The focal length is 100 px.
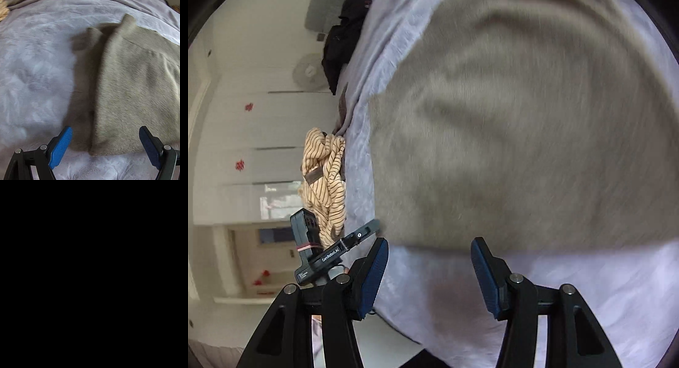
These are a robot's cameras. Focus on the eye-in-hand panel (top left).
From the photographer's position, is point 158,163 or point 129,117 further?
point 129,117

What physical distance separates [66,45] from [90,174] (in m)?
0.242

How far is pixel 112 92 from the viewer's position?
0.510ft

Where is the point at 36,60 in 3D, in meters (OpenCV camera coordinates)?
(-0.109, -0.060, 0.172)

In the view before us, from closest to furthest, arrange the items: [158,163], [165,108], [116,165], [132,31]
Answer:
[158,163]
[116,165]
[165,108]
[132,31]

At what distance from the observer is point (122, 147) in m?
0.123

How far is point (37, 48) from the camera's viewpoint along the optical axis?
0.593ft

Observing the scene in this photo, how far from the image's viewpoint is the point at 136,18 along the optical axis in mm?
221

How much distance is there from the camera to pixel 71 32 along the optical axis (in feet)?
0.654

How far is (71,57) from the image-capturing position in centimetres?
18.2

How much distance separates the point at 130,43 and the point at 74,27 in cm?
13.4

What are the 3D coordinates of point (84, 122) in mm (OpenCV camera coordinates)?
(-9, 50, 147)

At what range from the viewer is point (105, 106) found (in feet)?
0.469

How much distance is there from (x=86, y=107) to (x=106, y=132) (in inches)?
1.92

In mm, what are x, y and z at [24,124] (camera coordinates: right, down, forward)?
(-112, 52, 133)

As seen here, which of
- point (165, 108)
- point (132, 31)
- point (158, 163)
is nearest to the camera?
point (158, 163)

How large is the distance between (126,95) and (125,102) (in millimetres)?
11

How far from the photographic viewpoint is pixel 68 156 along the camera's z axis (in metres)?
0.125

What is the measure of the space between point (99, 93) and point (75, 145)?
8.7 centimetres

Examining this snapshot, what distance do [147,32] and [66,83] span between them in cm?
23.4

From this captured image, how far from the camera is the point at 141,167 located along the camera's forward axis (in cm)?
11.9

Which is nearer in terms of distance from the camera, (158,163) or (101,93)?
(158,163)
